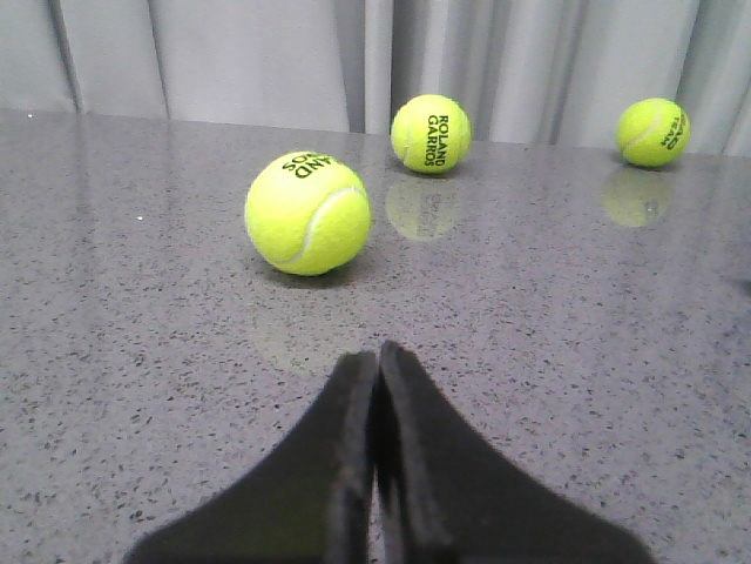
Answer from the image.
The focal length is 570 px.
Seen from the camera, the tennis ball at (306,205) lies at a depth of 0.29 meters.
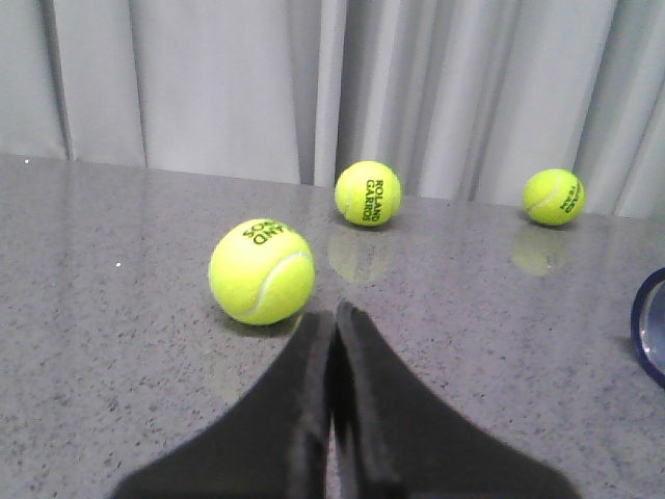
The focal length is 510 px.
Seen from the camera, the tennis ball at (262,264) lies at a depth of 0.31 meters.
